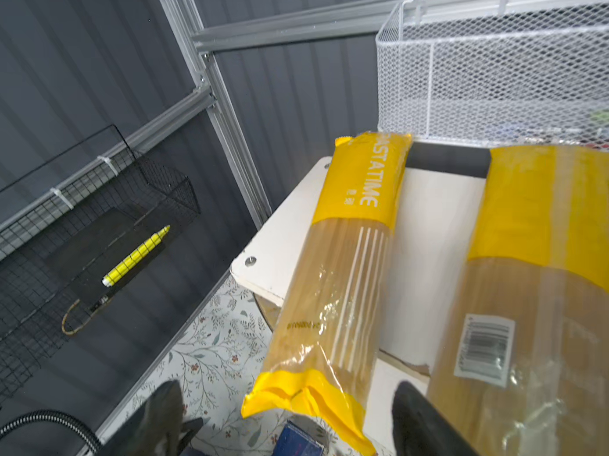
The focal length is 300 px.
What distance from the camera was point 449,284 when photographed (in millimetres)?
233

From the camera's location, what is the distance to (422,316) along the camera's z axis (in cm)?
22.0

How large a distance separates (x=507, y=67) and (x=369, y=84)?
0.790 ft

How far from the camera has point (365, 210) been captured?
25.9cm

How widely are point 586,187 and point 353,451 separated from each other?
44.1cm

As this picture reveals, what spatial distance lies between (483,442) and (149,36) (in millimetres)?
697

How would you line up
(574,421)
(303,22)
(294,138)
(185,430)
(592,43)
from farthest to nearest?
(294,138), (303,22), (185,430), (592,43), (574,421)

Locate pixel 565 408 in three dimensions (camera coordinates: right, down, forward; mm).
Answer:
(117, 76, 139)

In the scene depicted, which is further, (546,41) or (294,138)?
(294,138)

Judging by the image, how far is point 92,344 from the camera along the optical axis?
0.566 m

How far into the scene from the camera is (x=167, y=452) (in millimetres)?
81

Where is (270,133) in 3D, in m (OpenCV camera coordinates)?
(-0.083, -0.207, 0.687)

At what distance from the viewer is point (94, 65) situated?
47.5 centimetres

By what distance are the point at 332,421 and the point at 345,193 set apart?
0.577 ft

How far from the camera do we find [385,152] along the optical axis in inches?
12.43

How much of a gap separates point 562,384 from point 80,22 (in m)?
0.678

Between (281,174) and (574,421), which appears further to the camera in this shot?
(281,174)

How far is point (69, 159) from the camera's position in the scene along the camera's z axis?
469 mm

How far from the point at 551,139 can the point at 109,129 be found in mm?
634

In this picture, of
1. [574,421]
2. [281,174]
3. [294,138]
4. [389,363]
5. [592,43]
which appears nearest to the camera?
[574,421]

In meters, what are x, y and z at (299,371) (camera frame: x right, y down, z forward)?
(-0.004, 0.084, 0.182)

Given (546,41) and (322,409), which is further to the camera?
(546,41)

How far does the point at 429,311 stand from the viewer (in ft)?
0.727
